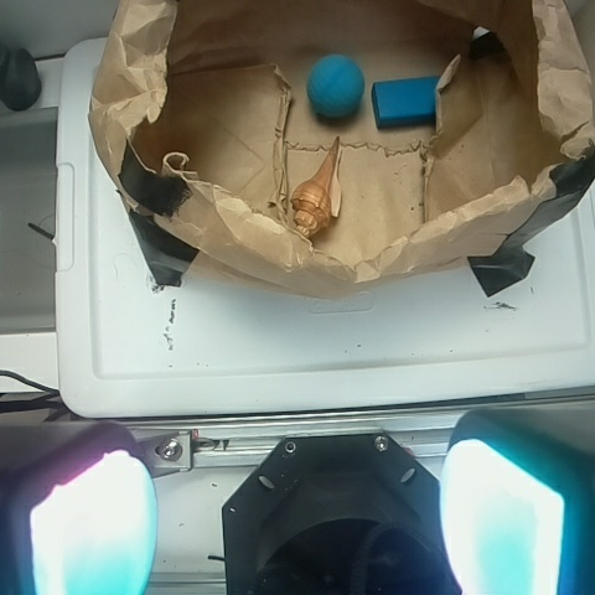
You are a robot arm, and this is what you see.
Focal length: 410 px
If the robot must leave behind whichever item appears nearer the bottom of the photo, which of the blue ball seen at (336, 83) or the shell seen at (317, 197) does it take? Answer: The blue ball.
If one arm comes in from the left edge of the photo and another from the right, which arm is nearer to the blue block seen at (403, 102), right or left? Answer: Right.
